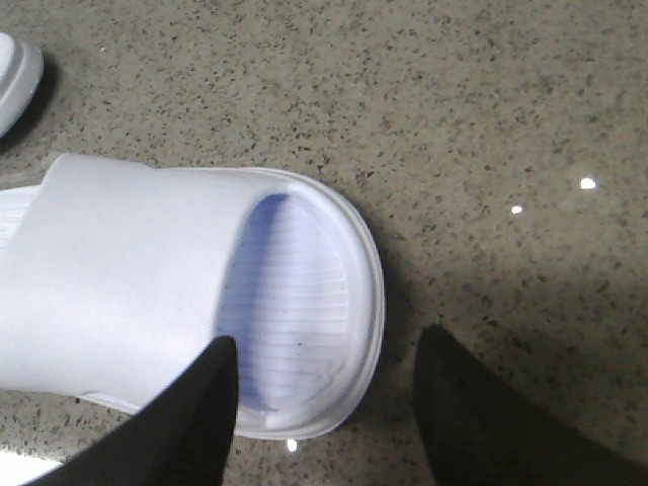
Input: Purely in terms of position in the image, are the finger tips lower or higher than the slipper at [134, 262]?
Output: lower
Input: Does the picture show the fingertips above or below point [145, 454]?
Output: above
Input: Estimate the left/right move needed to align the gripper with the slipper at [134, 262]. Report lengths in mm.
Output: left 63
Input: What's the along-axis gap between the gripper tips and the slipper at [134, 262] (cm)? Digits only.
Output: 5.2
